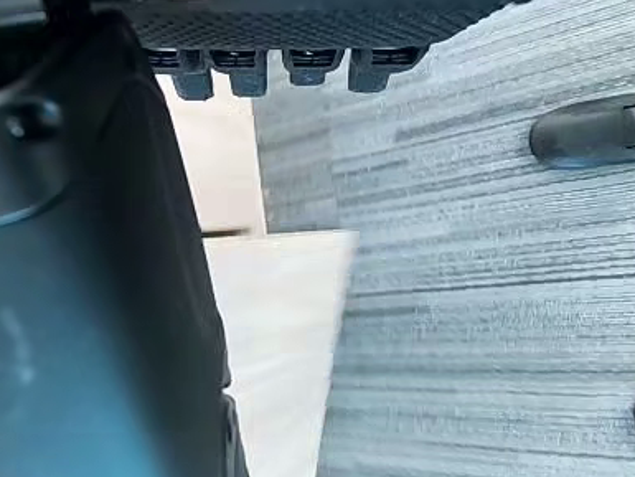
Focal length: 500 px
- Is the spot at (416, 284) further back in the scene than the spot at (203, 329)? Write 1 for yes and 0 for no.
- 1
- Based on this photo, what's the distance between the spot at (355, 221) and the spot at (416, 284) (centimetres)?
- 11.3 cm.
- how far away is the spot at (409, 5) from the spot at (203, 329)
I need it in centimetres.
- 5.4 cm.
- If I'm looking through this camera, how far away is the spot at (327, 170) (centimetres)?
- 68.5 cm.
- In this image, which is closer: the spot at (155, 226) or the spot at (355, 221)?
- The spot at (155, 226).
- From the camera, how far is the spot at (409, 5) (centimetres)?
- 6.6 cm.
